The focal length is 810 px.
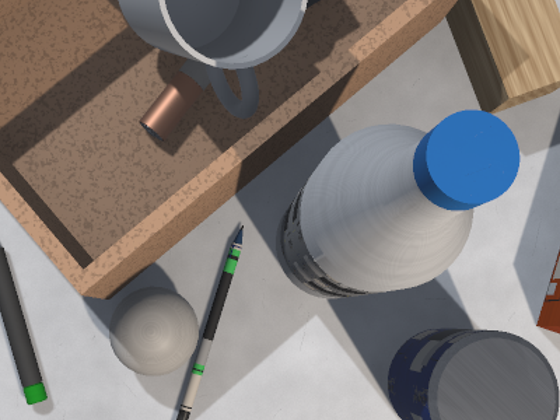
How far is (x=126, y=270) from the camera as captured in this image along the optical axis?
47.4 centimetres

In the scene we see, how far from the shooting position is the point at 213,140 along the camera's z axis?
55.6 cm

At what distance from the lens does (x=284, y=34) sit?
0.454 m

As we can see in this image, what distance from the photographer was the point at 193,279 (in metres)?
0.545

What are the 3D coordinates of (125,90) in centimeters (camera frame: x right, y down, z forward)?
(-10.5, -8.1, 55.5)

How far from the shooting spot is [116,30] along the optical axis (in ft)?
1.836

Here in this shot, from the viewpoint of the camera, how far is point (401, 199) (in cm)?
29.8

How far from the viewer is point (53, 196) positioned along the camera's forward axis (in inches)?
21.31

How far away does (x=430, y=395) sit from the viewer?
44.2cm

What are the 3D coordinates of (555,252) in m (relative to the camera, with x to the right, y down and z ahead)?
(0.191, 0.030, 0.569)

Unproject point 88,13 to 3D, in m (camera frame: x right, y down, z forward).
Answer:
(-0.130, -0.133, 0.560)

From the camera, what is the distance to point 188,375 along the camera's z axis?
1.759 feet
